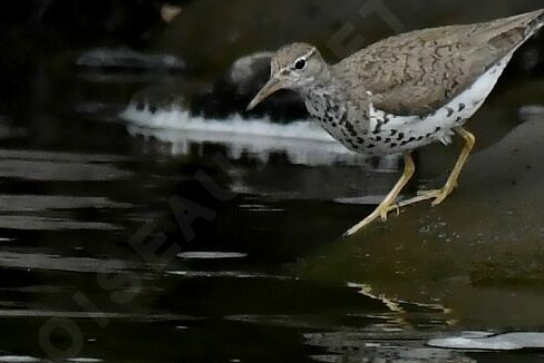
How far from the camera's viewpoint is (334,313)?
22.0ft

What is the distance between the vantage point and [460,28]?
8281 millimetres

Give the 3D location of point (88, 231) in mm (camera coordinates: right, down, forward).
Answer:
(-820, 222, 8497)

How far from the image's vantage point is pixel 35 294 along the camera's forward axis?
22.7 feet

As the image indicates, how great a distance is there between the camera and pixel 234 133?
12950 millimetres

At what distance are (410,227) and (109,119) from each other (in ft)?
19.7

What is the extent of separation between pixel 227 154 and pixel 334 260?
4.31 m

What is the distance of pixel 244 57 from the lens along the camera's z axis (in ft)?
43.3

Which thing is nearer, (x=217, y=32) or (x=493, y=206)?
(x=493, y=206)

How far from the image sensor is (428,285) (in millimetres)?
7179

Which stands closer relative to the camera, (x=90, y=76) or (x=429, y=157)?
(x=429, y=157)

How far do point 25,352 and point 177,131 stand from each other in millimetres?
7144

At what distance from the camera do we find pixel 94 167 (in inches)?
425

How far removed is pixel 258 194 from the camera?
32.9 feet

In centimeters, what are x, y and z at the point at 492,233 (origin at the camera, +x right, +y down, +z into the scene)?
(85, 20, 739)

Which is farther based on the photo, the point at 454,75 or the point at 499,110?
the point at 499,110

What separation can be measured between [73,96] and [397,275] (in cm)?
786

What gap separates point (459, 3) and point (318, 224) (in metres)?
5.92

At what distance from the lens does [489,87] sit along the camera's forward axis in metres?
8.14

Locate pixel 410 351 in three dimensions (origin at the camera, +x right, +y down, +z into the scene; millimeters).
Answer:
(442, 541, 6077)

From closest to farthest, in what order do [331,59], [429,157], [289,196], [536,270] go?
[536,270], [289,196], [429,157], [331,59]

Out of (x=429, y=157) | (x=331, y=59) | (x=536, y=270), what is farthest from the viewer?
(x=331, y=59)

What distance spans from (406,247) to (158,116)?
5940 millimetres
